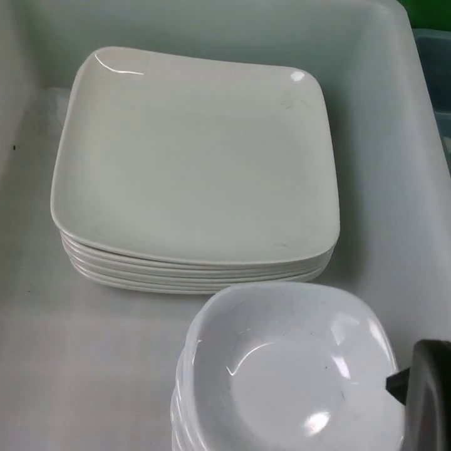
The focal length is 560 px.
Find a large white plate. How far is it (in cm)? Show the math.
Pixel: (194, 183)
Edge pixels: (60, 144), (335, 177)
Apparent size = sqrt((335 - 60)^2 + (177 - 144)^2) = 277 px
Physical size ≈ 23.3 cm
Depth = focal length * physical size / apparent size = 560 * 23.3 / 277 = 47.1 cm
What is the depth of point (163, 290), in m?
0.463
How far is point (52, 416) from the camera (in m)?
0.414
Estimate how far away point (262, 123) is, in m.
0.535
